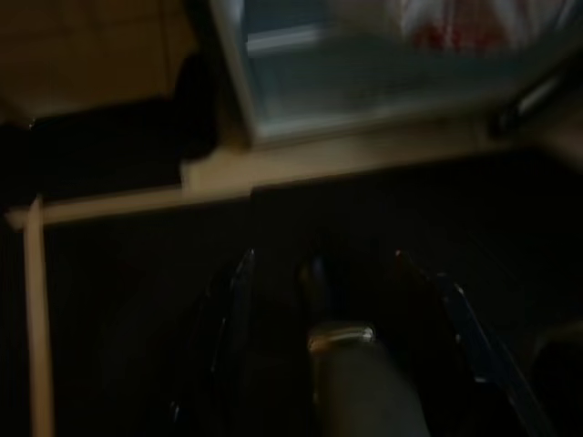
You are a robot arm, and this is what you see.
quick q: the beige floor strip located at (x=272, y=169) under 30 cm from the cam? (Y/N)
N
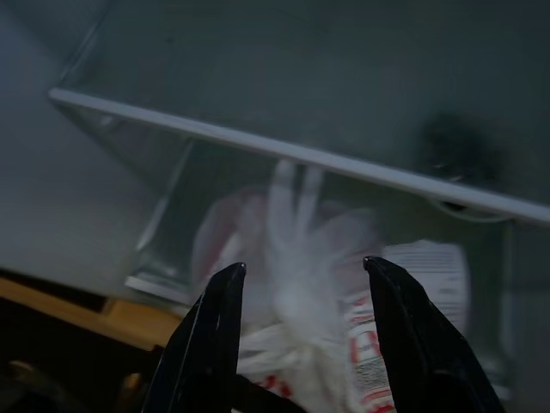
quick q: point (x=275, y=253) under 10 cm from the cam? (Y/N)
N
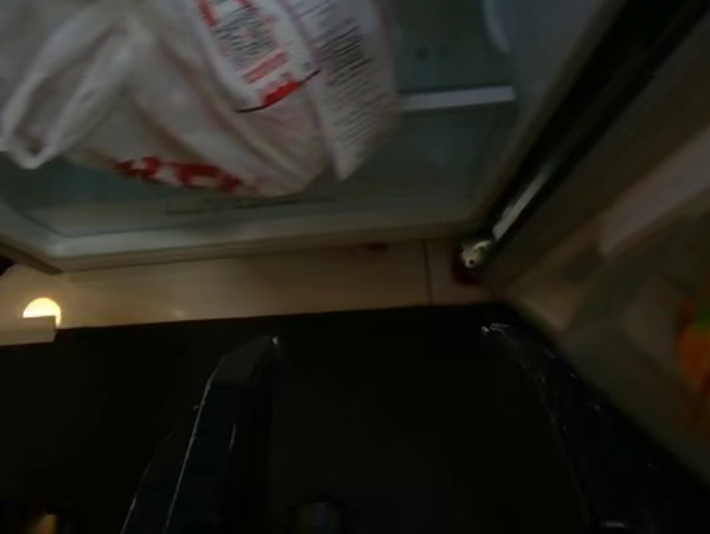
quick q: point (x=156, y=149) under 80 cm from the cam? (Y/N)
Y
